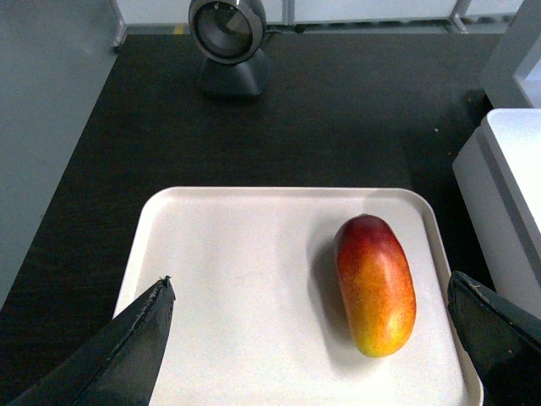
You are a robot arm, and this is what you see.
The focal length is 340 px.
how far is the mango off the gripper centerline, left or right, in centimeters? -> right: 6.7
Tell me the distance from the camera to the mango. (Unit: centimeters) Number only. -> 26.0
